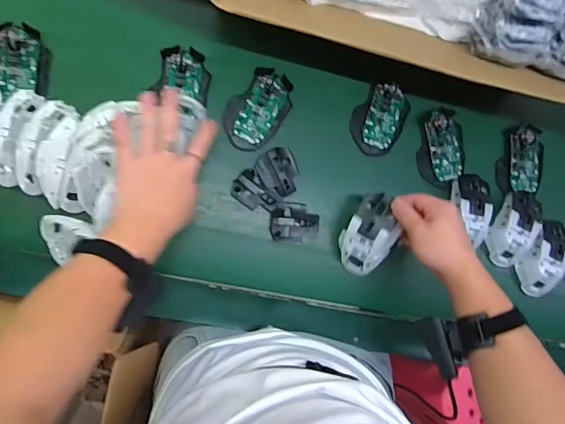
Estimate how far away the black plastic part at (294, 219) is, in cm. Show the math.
Edges: (269, 222), (319, 222)
Actual span ≈ 7.0 cm
Apparent span = 319 − 269 = 50 px
Focal length ≈ 440 px
Distance = focal length × actual span / apparent span = 440 × 7.0 / 50 = 61.6 cm
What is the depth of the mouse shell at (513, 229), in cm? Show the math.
Edges: (532, 195), (496, 266)
Actual span ≈ 11.8 cm
Apparent span = √((532 − 496)² + (266 − 195)²) = 80 px
Distance = focal length × actual span / apparent span = 440 × 11.8 / 80 = 64.9 cm
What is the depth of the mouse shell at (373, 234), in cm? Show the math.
Edges: (392, 197), (345, 269)
Actual span ≈ 11.6 cm
Apparent span = √((392 − 345)² + (269 − 197)²) = 86 px
Distance = focal length × actual span / apparent span = 440 × 11.6 / 86 = 59.3 cm
